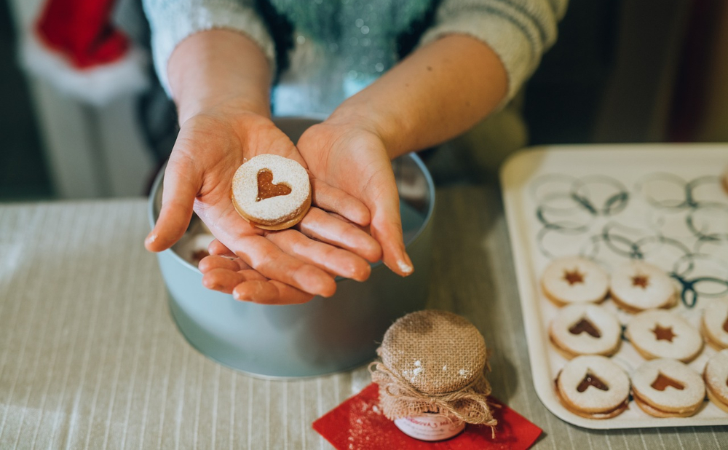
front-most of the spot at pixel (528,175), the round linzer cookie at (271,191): the round linzer cookie at (271,191)
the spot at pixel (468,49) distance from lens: 787 millimeters
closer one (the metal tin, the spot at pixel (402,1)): the metal tin
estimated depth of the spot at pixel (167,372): 726 millimeters
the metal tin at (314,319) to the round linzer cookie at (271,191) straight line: 93 millimeters
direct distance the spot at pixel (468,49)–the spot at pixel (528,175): 157 millimeters
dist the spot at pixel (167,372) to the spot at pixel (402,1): 359 millimeters
